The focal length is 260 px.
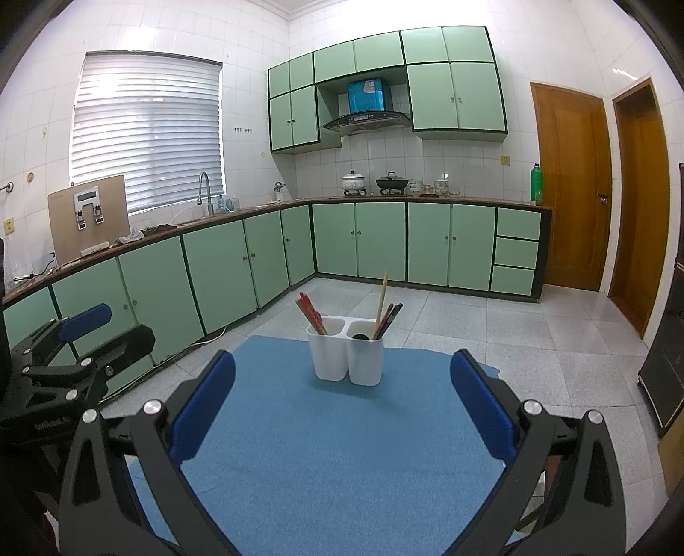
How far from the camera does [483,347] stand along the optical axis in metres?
1.352

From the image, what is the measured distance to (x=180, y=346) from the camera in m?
1.384

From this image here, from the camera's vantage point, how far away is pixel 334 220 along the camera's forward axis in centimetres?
239.2

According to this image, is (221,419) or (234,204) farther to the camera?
(234,204)

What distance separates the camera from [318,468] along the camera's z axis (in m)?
0.335

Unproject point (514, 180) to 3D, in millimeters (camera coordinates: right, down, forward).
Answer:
(1594, -932, 1941)

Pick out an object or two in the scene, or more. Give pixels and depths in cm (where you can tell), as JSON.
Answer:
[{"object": "blue mat", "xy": [334, 449], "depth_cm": 37.0}, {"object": "wooden-handled utensil", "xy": [381, 302]}, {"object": "white two-compartment utensil holder", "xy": [346, 355], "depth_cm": 51.4}]

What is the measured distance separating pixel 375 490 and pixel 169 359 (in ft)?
5.019

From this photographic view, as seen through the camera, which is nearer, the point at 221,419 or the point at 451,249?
the point at 221,419

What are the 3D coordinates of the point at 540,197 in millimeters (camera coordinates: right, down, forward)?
(1594, -668, 1598)

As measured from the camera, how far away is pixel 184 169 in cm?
174.3

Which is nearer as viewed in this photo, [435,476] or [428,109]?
[435,476]

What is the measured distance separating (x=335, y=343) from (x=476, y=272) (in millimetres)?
1818

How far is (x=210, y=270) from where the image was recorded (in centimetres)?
154.5

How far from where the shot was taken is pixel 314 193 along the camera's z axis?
2.971 meters

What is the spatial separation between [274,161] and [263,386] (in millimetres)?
2681

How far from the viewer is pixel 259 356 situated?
24.87 inches

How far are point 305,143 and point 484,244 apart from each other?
6.229ft
